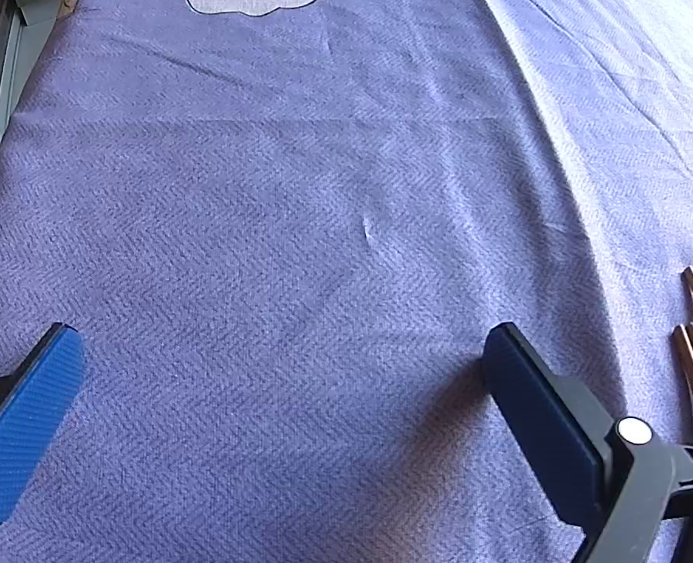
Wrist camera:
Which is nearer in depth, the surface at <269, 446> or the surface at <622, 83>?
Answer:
surface at <269, 446>
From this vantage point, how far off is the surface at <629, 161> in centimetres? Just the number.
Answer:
16.3
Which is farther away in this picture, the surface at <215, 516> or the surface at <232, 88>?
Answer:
surface at <232, 88>
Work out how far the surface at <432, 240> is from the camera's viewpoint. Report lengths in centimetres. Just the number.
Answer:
13.6
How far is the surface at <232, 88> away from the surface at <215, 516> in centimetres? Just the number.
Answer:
13.7
